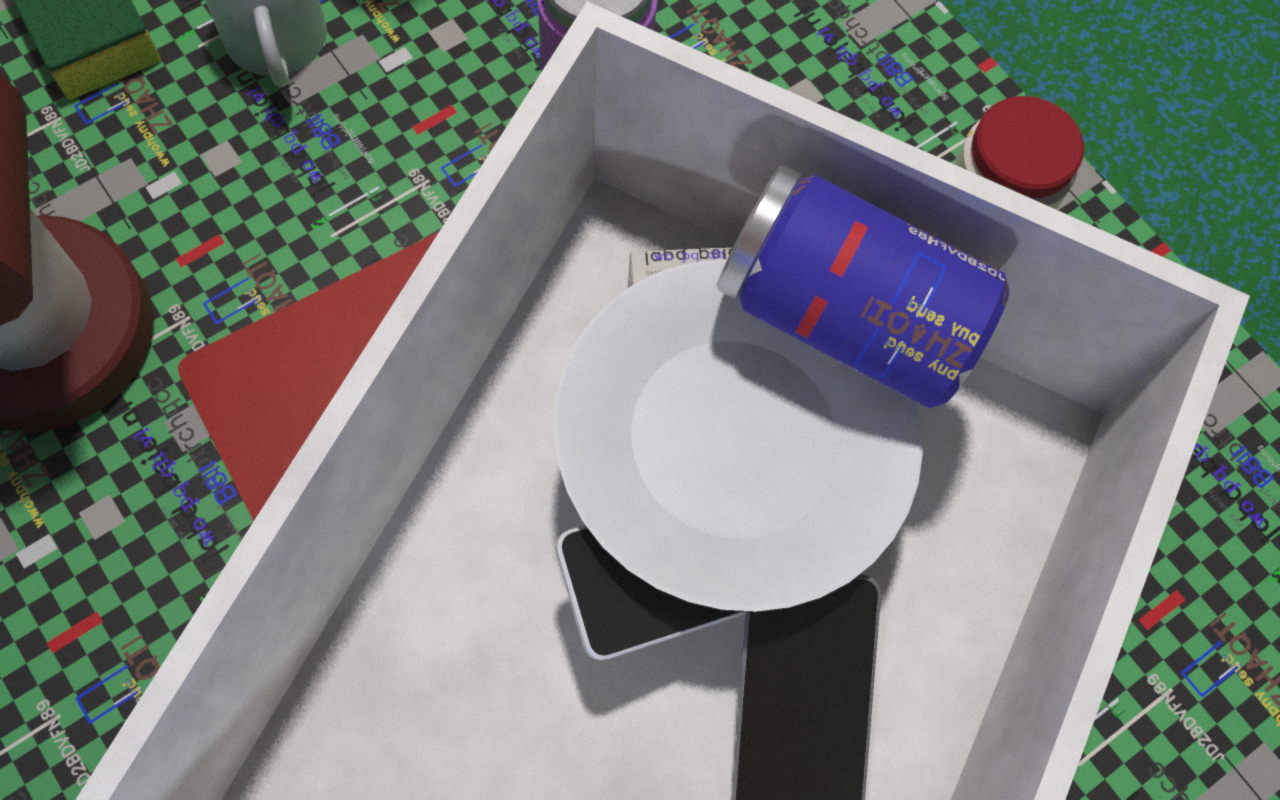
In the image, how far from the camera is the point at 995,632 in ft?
2.631

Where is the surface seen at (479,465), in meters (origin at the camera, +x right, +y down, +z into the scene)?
(-0.101, 0.041, 0.827)

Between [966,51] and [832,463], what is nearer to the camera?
[832,463]

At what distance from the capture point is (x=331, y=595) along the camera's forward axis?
30.30 inches

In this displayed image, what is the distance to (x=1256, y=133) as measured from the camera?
5.500 ft

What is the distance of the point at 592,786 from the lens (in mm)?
760

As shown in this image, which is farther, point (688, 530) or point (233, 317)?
point (233, 317)

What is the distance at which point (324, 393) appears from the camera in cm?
84.3

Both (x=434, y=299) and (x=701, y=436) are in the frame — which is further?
(x=701, y=436)

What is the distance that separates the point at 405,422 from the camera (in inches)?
29.57

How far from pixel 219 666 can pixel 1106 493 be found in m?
0.489

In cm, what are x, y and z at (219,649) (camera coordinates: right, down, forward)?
(-20.3, 12.0, 63.5)

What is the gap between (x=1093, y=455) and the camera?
82.9 centimetres

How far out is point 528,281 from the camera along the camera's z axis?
86.5 centimetres

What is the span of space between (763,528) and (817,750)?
0.129 metres

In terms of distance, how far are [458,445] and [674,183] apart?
0.221 metres

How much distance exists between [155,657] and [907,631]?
45.1 cm
